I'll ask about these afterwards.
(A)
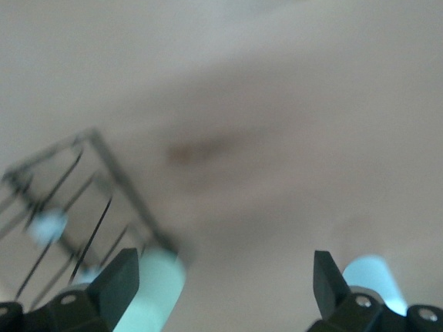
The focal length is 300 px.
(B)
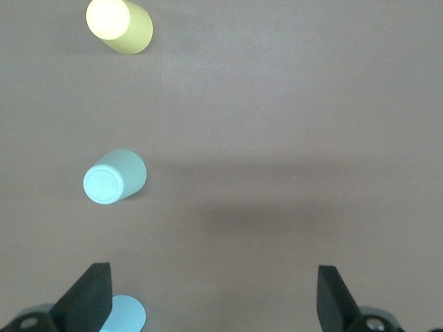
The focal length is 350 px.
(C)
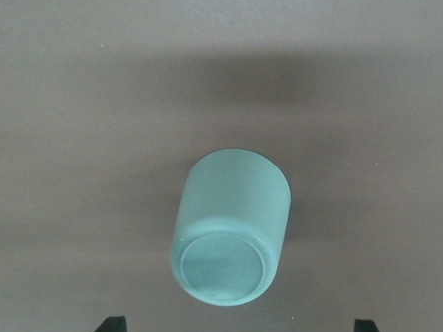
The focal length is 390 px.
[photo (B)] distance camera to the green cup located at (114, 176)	48 centimetres
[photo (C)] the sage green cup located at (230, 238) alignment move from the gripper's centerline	1 centimetre left, 3 centimetres up
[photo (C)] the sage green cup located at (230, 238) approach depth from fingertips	3 centimetres
